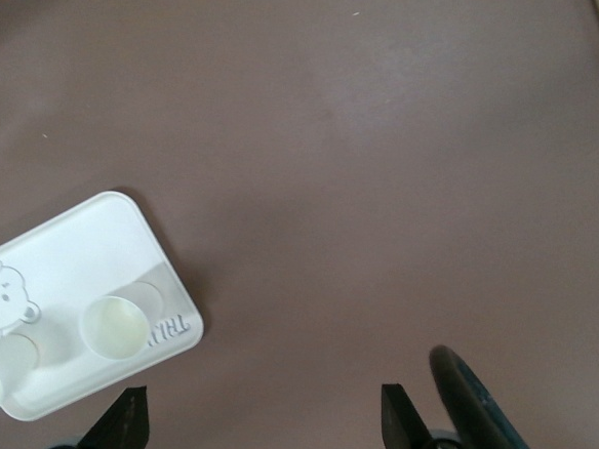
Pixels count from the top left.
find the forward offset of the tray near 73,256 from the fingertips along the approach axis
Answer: The tray near 73,256: 33.4 cm.
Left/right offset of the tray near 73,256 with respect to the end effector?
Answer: Best guess: 25.7 cm left.
